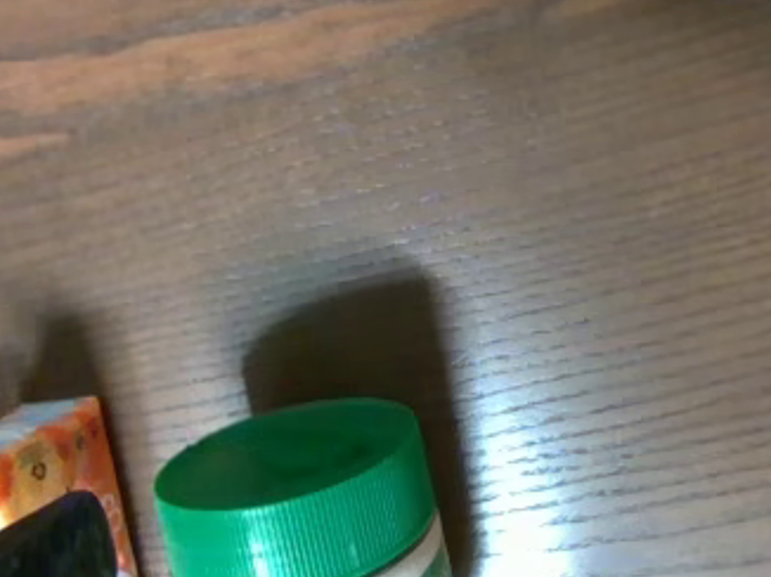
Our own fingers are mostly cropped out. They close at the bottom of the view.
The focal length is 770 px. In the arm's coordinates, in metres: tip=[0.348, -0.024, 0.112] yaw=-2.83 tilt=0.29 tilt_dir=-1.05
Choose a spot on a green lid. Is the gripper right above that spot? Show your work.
Green lid: at (296, 502)
Where the gripper would land: (512, 334)
Gap right in the picture ≈ -0.043 m
Gap up in the picture ≈ -0.023 m
Picture right, in the arm's axes = (cos(yaw), sin(yaw)) = (cos(-2.83), sin(-2.83)) = (-0.952, -0.307)
Picture up, in the arm's axes = (-sin(yaw), cos(yaw)) = (0.307, -0.952)
Move = gap right × picture right + gap up × picture up = -0.043 × (-0.952, -0.307) + (-0.023) × (0.307, -0.952) = (0.034, 0.035) m
Goal = tip + move = (0.348, -0.024) + (0.034, 0.035) = (0.382, 0.011) m
Length of the move = √(0.034² + 0.035²) = 0.049 m
Lined up (within 0.02 m)? 0.049 ≥ 0.02, so no
